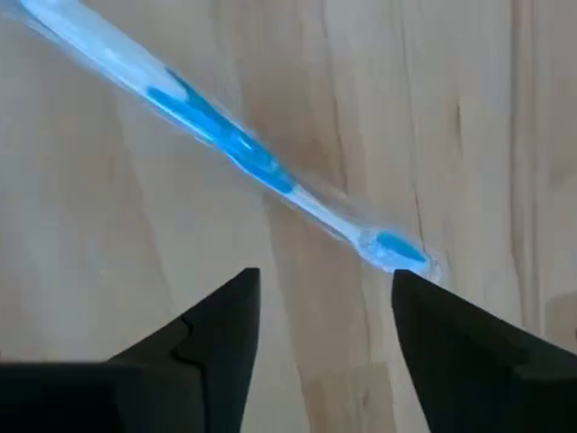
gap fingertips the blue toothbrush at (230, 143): 63 mm
